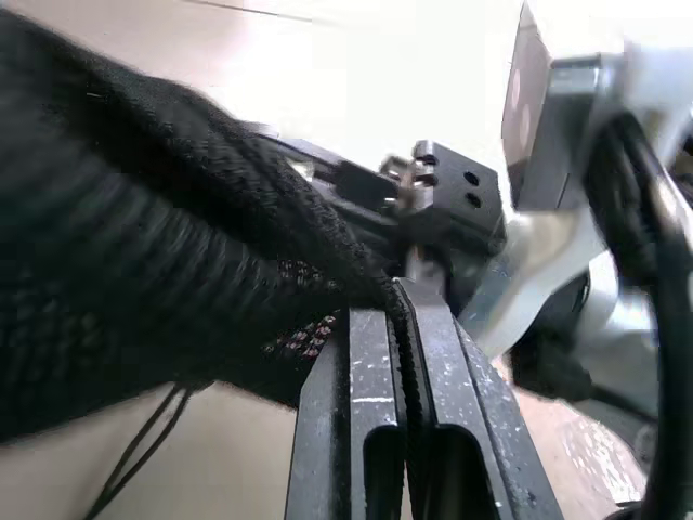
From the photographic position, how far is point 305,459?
0.056 metres

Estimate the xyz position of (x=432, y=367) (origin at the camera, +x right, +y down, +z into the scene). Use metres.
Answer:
(0.013, 0.016, 0.066)

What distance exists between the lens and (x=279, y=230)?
7.8cm

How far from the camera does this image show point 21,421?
83 millimetres

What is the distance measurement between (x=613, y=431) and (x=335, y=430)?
15.9 centimetres

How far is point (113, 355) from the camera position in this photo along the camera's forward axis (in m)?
0.083

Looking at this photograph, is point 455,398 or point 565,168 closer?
point 455,398

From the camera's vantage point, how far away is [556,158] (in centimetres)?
8.7

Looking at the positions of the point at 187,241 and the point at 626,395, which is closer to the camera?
the point at 187,241

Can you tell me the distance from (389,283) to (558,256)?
5.6 centimetres

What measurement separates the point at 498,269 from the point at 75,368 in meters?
0.104

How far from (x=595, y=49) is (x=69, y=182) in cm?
9.5

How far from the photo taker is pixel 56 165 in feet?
0.243

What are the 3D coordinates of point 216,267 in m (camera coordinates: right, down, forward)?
(-0.023, 0.001, 0.075)

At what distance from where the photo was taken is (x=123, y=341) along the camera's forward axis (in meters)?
0.082

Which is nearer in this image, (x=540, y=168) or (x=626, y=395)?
(x=540, y=168)

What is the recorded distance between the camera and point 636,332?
140 mm
